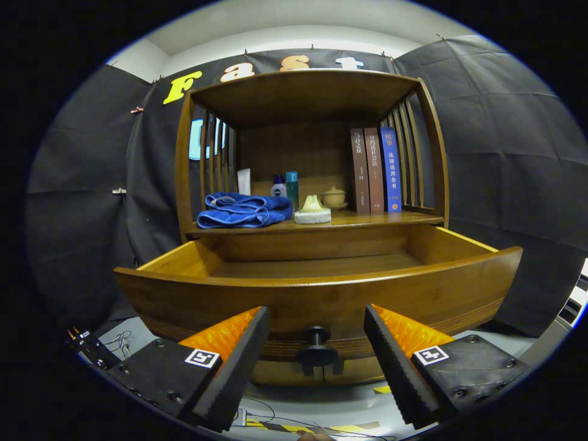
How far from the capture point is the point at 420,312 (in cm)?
14.1

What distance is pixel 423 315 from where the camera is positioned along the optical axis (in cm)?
14.1

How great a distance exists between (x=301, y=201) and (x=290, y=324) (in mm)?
567

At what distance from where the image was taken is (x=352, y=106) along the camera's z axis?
486 millimetres

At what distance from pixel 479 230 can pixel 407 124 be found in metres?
0.65

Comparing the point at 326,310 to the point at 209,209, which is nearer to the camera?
the point at 326,310

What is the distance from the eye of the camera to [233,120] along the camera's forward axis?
0.56 m

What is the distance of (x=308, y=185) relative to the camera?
0.68 meters

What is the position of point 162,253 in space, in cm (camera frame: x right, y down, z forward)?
(-87.9, 23.2, 110.7)

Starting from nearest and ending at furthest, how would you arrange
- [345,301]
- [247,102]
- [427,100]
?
[345,301] → [427,100] → [247,102]

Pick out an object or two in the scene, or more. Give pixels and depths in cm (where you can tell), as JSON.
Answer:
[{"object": "drawer knob", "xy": [317, 350]}, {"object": "teal bottle", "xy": [291, 182], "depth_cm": 60.1}, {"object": "folded blue towel", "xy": [244, 209], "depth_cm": 41.0}, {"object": "desk", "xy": [373, 218]}, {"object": "small lidded ceramic pot", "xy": [334, 197], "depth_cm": 57.6}, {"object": "white tube", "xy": [244, 182], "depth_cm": 63.1}]

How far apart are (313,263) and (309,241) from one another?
60mm

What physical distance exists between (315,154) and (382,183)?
0.914 ft

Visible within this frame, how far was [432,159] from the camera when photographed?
32.4 centimetres

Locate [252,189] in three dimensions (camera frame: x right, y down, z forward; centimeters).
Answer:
(-15.3, -12.8, 70.8)

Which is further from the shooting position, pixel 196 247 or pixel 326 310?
pixel 196 247

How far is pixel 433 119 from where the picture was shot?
0.936 feet

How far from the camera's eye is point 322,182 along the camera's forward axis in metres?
0.67
